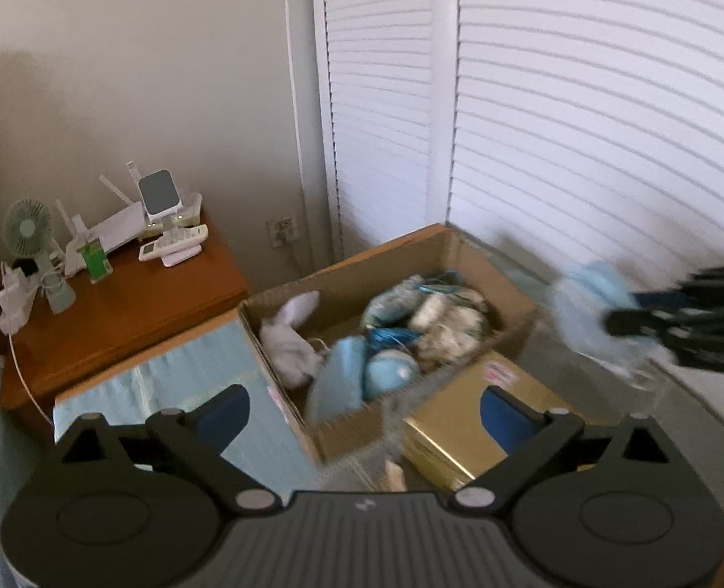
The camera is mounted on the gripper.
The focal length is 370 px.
camera to the spot at pixel <525, 27> distance pls
Use a full sentence.
From the lens, the spot at pixel <525, 27> is about 304 millimetres away.
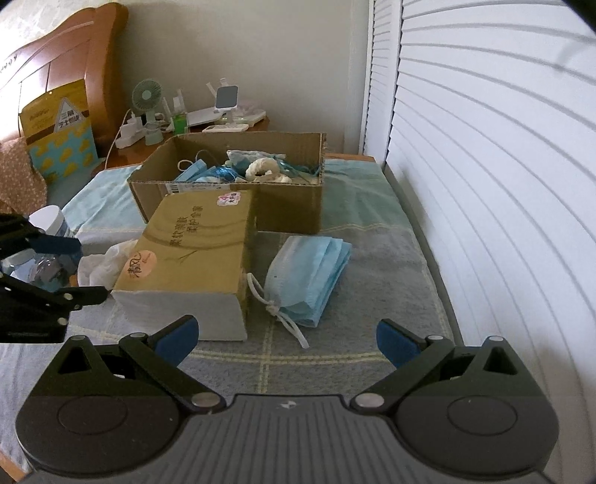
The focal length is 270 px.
camera to the spot at pixel <76, 126> distance pls
Use a full sentence.
From the lens, the spot at pixel <76, 126> is about 633 millimetres away.
